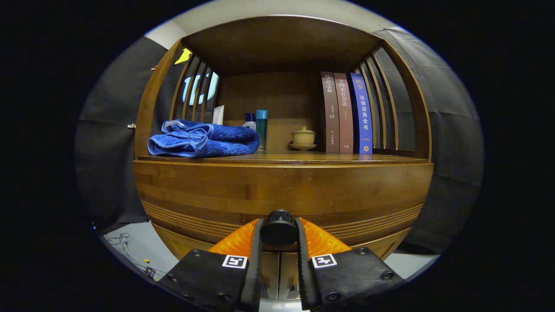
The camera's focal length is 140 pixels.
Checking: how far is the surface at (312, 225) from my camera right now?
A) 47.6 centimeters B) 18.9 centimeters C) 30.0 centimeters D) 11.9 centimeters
D

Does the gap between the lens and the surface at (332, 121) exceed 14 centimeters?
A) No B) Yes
B

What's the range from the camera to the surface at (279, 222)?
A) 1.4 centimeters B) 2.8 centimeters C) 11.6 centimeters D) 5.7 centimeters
C

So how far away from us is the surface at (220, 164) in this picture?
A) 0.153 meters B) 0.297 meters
A

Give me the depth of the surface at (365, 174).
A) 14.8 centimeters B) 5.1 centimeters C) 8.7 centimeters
A

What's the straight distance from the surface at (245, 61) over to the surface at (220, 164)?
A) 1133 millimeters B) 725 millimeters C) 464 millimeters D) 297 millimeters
C

